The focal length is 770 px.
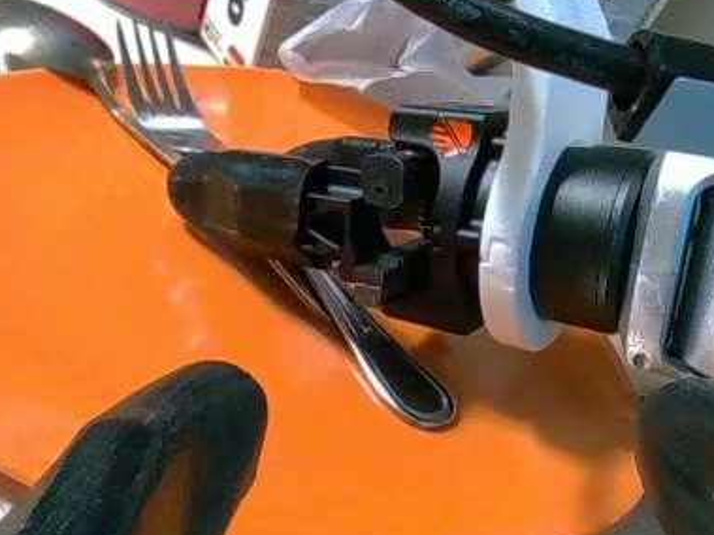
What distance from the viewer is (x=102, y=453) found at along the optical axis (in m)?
0.07

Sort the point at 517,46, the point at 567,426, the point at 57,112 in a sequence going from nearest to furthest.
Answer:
the point at 517,46, the point at 567,426, the point at 57,112

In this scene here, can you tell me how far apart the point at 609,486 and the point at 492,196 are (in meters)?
0.08

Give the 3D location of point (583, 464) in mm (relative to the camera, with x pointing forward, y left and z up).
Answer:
(198, -60, -53)

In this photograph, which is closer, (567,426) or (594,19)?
(594,19)

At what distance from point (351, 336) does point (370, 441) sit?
0.04m

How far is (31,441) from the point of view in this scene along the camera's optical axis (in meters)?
0.15

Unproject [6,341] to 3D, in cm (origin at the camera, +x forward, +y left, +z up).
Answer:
(17.0, 7.8, -1.7)

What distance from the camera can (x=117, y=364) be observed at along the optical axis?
0.598 ft

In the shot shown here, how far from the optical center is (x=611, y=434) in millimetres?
210

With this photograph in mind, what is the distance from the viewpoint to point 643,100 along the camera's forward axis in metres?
0.14

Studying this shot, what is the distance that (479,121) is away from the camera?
0.18 metres

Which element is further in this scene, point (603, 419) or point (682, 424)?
point (603, 419)

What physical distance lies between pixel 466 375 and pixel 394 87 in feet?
0.48

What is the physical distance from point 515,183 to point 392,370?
0.227 feet

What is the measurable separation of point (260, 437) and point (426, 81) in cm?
24.5

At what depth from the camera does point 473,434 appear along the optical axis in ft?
0.67

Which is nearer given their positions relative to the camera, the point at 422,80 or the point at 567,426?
the point at 567,426

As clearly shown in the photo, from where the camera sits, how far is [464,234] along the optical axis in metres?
0.18

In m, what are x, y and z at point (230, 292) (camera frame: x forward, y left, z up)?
(0.221, 0.037, -0.008)

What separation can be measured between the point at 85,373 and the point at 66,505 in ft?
0.38

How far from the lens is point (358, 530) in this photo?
0.518ft

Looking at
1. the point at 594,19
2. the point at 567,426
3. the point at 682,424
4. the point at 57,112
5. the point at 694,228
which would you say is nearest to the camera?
the point at 682,424
